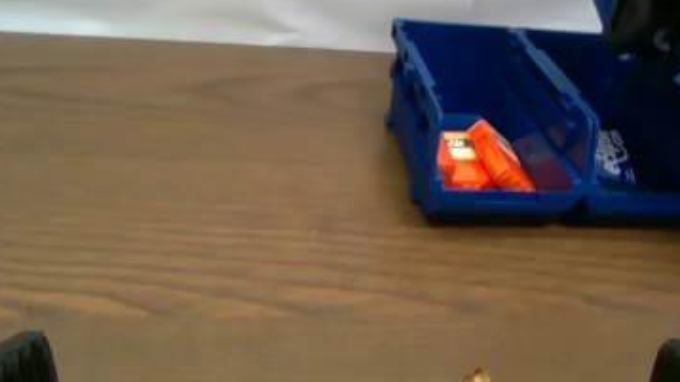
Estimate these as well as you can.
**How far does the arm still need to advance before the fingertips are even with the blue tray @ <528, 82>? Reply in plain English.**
The forward offset of the blue tray from the gripper's fingertips along the gripper's axis is 35.5 cm.

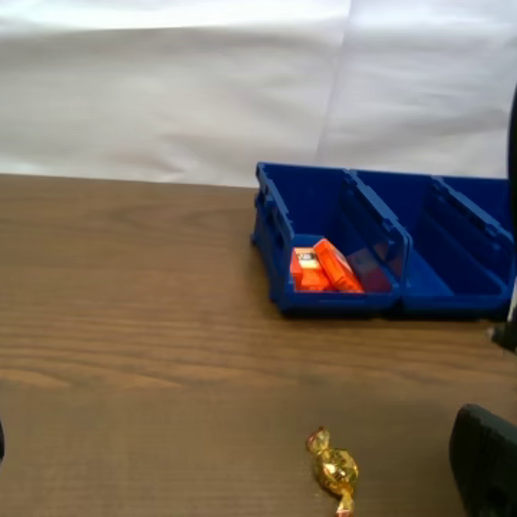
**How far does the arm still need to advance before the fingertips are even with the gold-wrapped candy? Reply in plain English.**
The forward offset of the gold-wrapped candy from the gripper's fingertips along the gripper's axis is 12.4 cm.

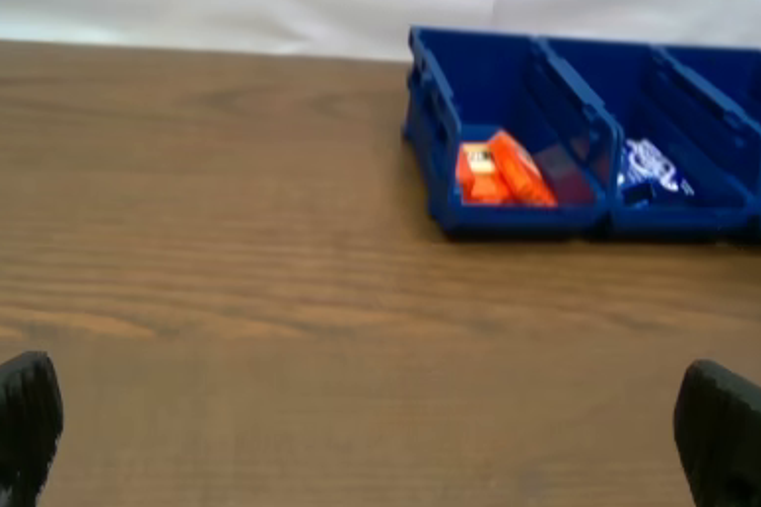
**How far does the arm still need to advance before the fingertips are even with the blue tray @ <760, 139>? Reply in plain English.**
The forward offset of the blue tray @ <760, 139> from the gripper's fingertips along the gripper's axis is 29.7 cm.

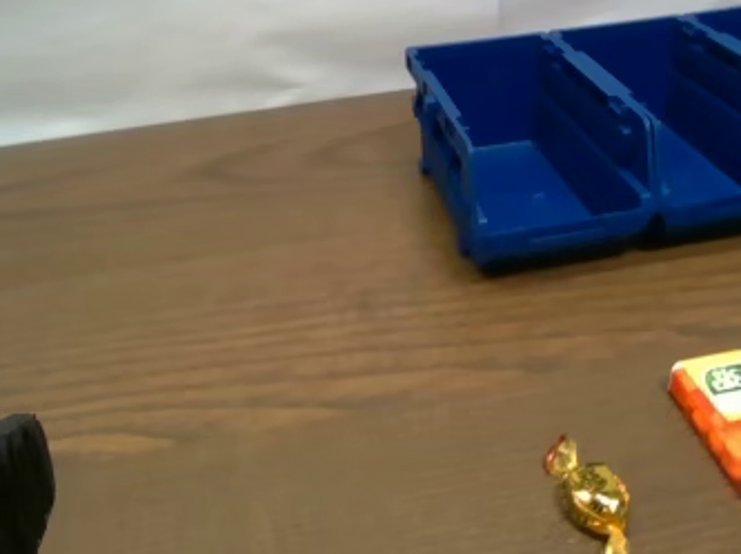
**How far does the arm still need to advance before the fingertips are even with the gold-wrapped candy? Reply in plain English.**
The forward offset of the gold-wrapped candy from the gripper's fingertips along the gripper's axis is 12.8 cm.

